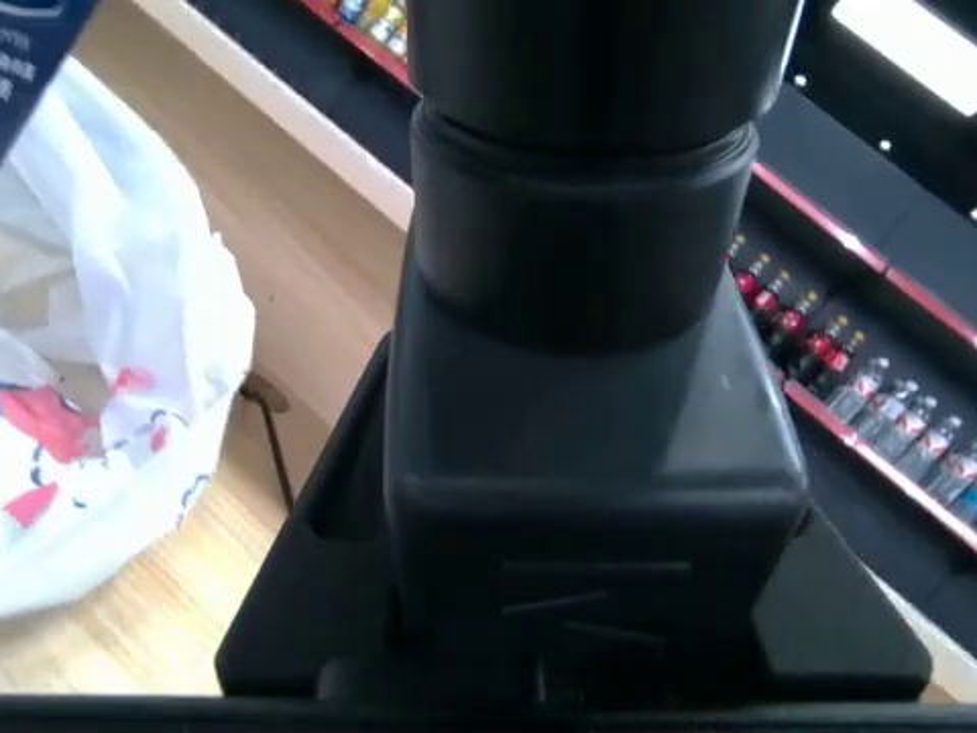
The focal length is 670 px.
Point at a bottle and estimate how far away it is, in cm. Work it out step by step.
Position in the image: (925, 450)
Edges: (906, 473), (954, 416)
Apparent span = √((954 - 906)² + (473 - 416)²) = 75 px
True span ≈ 20.5 cm
Distance from the camera = focal length · true span / apparent span = 670 · 20.5 / 75 = 183.1 cm
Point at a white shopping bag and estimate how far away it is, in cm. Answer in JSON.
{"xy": [33, 408], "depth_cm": 29.7}
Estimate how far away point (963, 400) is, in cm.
182.6
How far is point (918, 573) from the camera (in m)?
1.843
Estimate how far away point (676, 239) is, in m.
0.062
